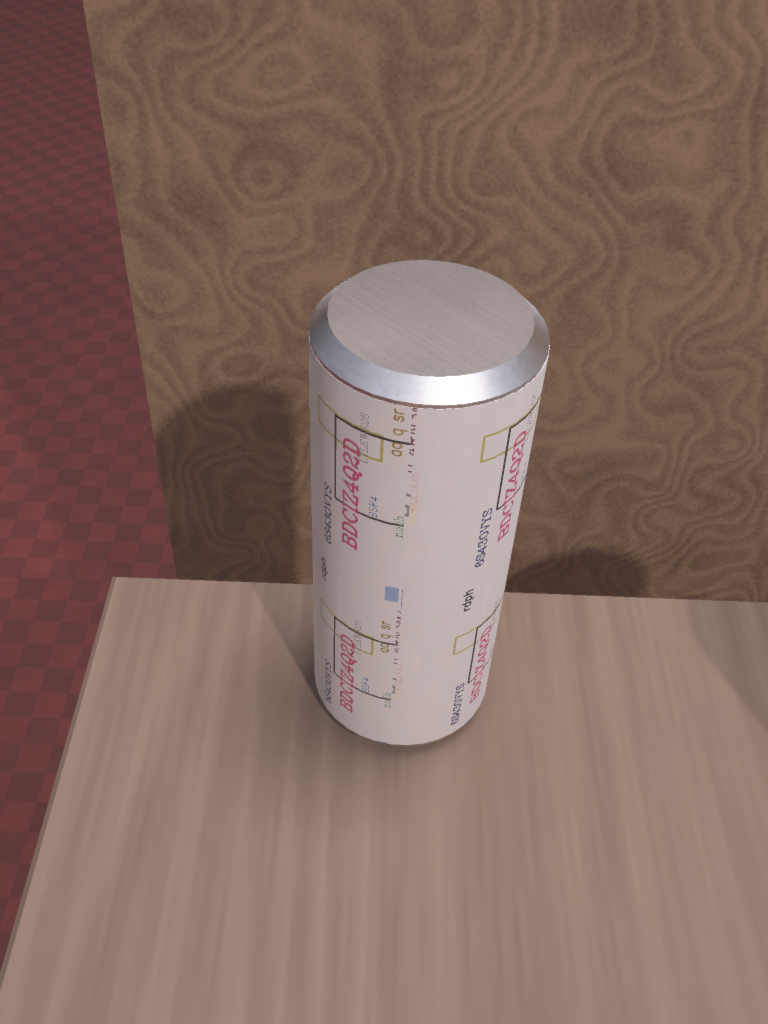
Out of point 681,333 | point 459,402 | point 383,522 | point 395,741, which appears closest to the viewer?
point 459,402

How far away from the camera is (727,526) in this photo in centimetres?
47.1

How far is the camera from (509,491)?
23.0 cm

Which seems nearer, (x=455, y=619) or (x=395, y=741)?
(x=455, y=619)

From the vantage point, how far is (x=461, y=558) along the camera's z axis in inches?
9.25

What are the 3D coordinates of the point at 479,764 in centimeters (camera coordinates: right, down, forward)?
(2.8, 7.4, 29.0)

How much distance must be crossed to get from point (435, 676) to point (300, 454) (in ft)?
0.65

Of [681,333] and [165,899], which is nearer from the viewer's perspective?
[165,899]

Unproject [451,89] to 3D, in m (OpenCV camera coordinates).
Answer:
(0.022, -0.140, 0.330)

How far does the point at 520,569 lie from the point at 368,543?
0.894ft

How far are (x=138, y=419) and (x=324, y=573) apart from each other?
3.903 feet

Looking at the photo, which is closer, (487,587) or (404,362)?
(404,362)

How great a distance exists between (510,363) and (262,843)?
0.15 metres

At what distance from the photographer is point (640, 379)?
16.20 inches

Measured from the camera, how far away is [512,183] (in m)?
0.35

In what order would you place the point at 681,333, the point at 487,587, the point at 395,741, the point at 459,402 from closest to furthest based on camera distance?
1. the point at 459,402
2. the point at 487,587
3. the point at 395,741
4. the point at 681,333

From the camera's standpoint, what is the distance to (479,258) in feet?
1.23

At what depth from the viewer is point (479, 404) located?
0.664 ft

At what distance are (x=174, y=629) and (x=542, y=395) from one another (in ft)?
0.61

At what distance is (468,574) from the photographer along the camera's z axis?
24.1cm

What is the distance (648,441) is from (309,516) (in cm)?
15.9

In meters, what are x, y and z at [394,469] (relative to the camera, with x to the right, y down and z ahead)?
(0.002, -0.009, 0.214)

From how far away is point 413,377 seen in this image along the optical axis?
20.0cm
